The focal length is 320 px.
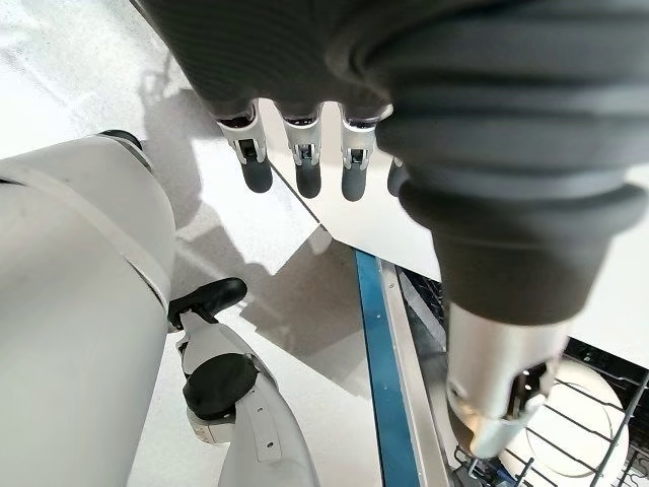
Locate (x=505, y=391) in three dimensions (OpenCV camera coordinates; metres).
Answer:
(0.043, 0.032, 0.079)

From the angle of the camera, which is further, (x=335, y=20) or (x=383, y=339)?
(x=383, y=339)

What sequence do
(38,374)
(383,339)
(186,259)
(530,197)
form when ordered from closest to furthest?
(530,197), (38,374), (383,339), (186,259)

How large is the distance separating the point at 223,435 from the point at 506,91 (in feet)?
1.484

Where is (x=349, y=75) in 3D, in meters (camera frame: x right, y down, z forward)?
(0.004, -0.038, 0.064)

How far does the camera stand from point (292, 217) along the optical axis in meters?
0.702

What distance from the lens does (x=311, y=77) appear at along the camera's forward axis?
0.072 meters

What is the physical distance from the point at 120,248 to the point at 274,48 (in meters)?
0.151

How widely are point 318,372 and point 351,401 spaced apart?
182mm

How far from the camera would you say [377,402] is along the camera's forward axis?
15.57 inches

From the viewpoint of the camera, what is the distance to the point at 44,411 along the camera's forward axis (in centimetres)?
11.0

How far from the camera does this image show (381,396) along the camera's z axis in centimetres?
39.7

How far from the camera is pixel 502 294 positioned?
6.4cm

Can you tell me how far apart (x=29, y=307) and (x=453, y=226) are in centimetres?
16.1

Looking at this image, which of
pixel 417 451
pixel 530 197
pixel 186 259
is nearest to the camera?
pixel 530 197

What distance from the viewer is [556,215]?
5.3 centimetres

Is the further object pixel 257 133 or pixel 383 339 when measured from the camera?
pixel 383 339

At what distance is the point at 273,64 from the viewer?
69 mm

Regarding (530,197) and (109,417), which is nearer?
(530,197)

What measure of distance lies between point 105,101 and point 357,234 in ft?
1.570

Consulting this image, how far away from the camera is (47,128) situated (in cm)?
52.1

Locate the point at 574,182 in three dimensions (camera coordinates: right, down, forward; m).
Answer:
(0.039, -0.013, 0.051)

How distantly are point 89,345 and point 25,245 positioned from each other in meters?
0.057
